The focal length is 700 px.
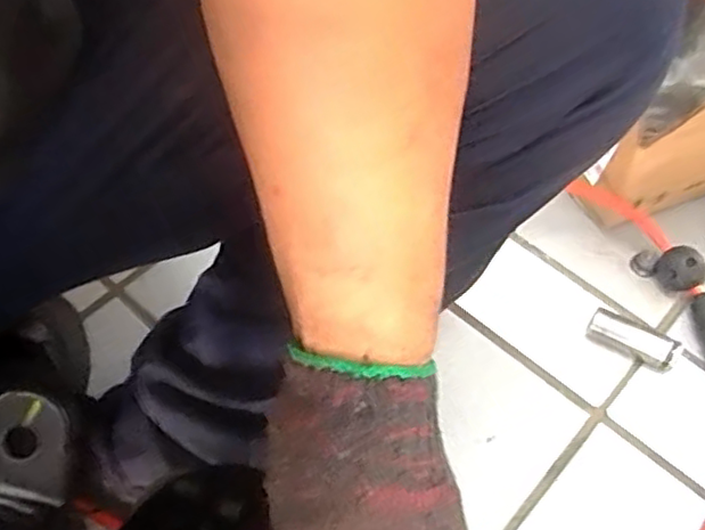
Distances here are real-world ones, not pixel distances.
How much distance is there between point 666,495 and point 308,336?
0.456m

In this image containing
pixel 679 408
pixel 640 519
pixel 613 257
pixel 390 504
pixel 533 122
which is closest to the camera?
pixel 390 504

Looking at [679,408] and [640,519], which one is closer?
[640,519]

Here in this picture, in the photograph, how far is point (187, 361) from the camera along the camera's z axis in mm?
452

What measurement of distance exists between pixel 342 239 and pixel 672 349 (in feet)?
1.604

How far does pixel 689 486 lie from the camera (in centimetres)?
59.2

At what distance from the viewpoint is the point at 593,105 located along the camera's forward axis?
1.054ft

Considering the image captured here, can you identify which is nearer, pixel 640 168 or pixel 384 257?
pixel 384 257

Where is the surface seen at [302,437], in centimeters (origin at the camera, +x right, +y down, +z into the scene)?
(-1.9, 6.5, 25.9)

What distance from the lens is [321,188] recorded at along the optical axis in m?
0.256

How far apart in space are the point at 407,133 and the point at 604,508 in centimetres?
45.5

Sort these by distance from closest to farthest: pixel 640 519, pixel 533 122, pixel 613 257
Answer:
pixel 533 122, pixel 640 519, pixel 613 257

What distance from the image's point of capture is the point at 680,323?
2.229 ft

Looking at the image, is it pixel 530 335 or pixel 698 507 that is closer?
pixel 698 507

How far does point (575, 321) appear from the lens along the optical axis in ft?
2.197

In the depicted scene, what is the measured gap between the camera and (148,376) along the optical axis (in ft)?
1.499

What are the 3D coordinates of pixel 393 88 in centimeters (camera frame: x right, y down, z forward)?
(1.4, -6.1, 24.6)

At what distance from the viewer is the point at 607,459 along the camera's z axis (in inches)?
23.73

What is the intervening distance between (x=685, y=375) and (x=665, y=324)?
5.8 cm

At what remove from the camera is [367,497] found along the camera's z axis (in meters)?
0.249

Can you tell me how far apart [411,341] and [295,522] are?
7.9cm

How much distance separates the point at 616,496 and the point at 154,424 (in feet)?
1.280

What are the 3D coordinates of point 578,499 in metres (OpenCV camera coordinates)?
(0.192, 0.201, 0.580)
